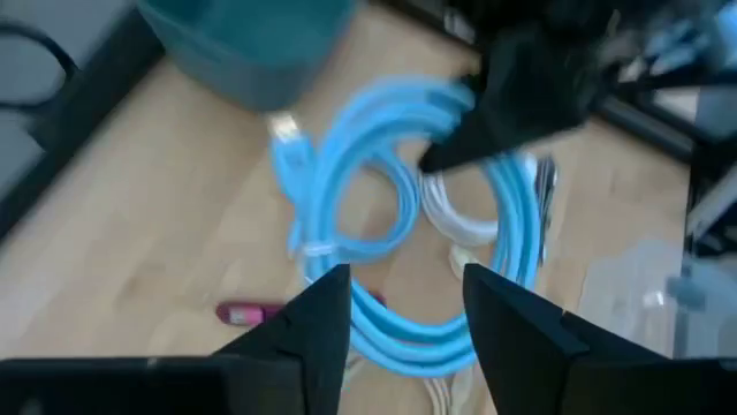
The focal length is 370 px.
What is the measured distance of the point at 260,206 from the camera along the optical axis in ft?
1.352

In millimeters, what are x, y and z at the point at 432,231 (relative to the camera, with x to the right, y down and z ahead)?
(73, 24, 447)

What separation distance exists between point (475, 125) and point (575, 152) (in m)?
0.417

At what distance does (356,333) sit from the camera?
0.164m

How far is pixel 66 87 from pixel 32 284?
0.687 feet

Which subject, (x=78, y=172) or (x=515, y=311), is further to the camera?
(x=78, y=172)

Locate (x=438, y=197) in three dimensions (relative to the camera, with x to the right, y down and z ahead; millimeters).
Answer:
(79, -16, 443)

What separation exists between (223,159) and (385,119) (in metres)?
0.296

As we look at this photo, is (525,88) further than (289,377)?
Yes

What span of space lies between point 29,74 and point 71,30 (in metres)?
0.071

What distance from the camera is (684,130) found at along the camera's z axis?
1.881 feet

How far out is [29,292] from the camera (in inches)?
13.42

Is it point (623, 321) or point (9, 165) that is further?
point (623, 321)

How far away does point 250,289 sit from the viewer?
383 millimetres

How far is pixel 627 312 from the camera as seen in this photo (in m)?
0.468

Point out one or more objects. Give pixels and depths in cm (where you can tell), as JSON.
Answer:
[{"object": "blue coil", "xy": [380, 197], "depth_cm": 44.6}, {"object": "white connector", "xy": [282, 123]}]

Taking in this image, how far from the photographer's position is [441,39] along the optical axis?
546mm

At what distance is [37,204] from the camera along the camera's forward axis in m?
0.364
